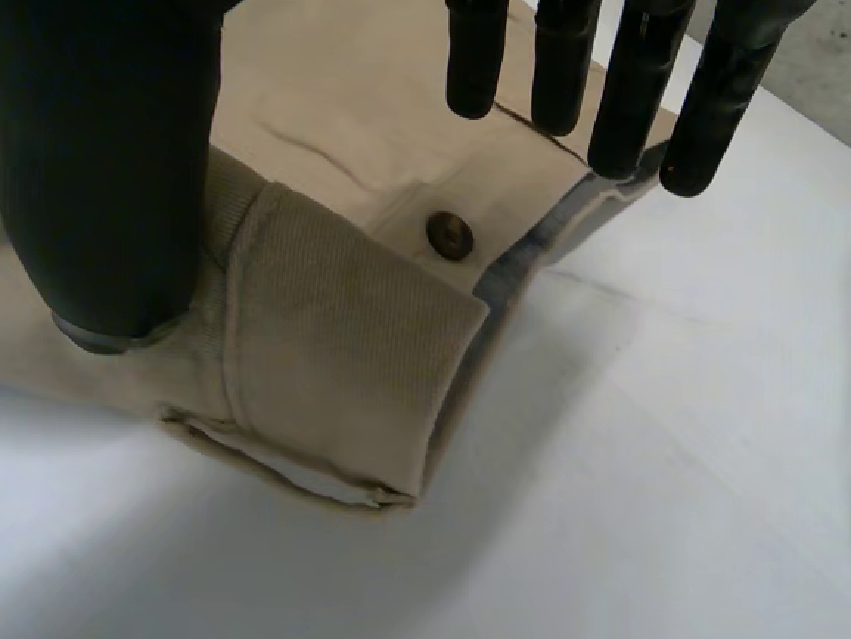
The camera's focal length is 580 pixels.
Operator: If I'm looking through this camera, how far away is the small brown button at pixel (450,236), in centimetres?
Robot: 20.9 cm
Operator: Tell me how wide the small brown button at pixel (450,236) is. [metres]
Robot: 0.021 m
